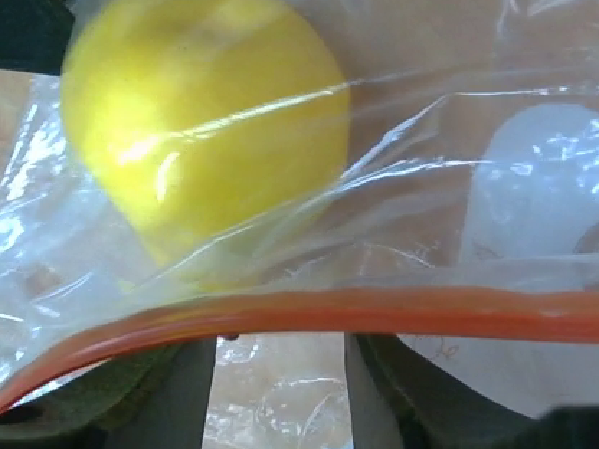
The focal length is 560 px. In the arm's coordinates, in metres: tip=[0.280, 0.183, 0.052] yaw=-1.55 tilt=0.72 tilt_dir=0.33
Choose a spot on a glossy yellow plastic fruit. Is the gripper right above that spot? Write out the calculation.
Glossy yellow plastic fruit: pixel (208, 95)
Where the gripper would land: (314, 281)
Offset right in the image ≈ -0.015 m
Offset up in the image ≈ 0.056 m
Image right, in the arm's axes = (cos(yaw), sin(yaw)) = (cos(-1.55), sin(-1.55)) = (0.021, -1.000)
Image up, in the arm's axes = (-sin(yaw), cos(yaw)) = (1.000, 0.021)
Move = offset right × image right + offset up × image up = -0.015 × (0.021, -1.000) + 0.056 × (1.000, 0.021) = (0.056, 0.016) m
New position = tip + move = (0.280, 0.183) + (0.056, 0.016) = (0.336, 0.199) m
Distance to move = √(0.056² + 0.016²) = 0.058 m
Lined up (within 0.02 m)? 0.058 ≥ 0.02, so no
